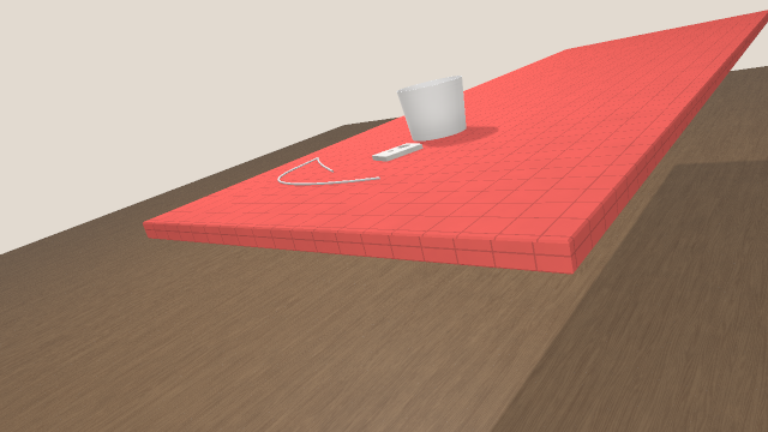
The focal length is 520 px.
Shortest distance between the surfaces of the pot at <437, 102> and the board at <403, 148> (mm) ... 44
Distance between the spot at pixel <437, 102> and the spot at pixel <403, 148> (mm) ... 110
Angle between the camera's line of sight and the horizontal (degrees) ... 17
